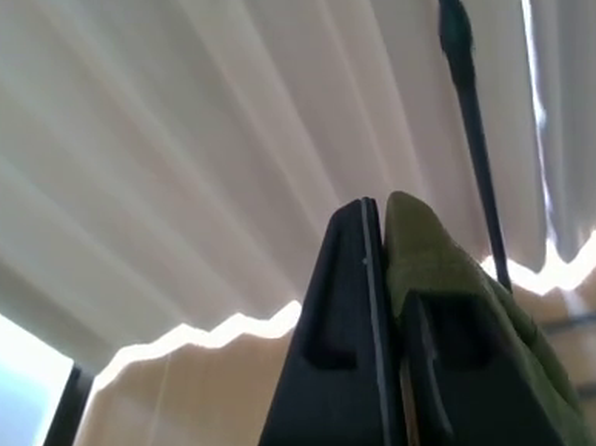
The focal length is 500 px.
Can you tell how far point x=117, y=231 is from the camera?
approximately 45.3 inches
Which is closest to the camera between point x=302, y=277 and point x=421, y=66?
point x=421, y=66
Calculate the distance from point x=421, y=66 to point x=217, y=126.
approximately 14.9 inches
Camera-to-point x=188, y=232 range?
approximately 45.3 inches
